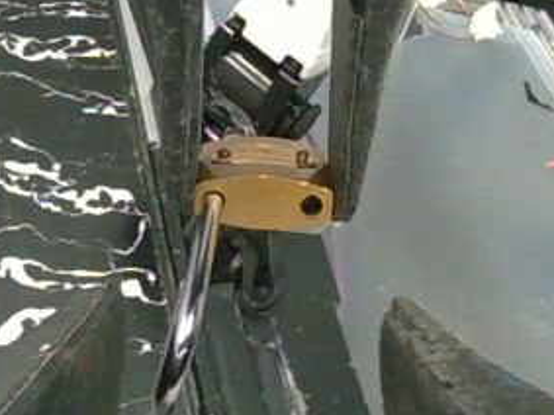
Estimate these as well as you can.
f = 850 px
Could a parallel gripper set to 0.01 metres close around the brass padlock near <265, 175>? Nope
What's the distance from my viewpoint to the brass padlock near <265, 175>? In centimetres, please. 18.0 centimetres
